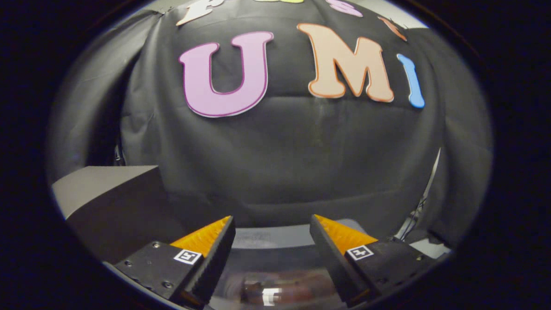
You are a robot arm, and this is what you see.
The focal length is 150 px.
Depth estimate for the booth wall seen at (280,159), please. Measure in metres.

0.43 m

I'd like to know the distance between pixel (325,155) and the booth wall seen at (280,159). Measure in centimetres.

13 cm

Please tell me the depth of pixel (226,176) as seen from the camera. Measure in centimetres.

45 cm

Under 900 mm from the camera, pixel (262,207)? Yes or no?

yes

